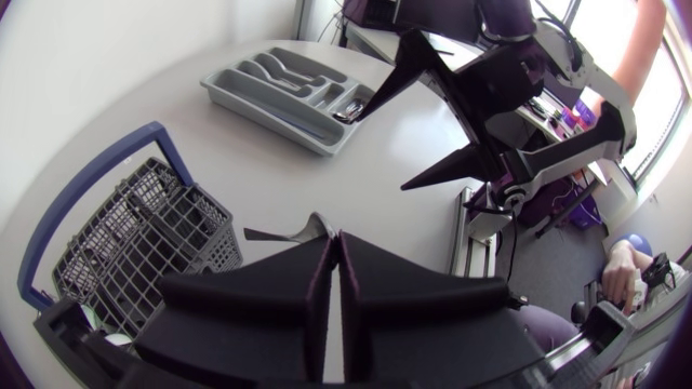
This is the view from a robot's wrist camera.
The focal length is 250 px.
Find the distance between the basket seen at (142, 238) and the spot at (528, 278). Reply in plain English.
About 186.3 centimeters.

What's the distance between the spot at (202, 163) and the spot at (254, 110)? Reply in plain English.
Roughly 14.2 centimeters.

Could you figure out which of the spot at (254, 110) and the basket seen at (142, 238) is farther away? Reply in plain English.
I think the spot at (254, 110).

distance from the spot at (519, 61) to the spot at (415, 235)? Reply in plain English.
Roughly 32.5 centimeters in a straight line.

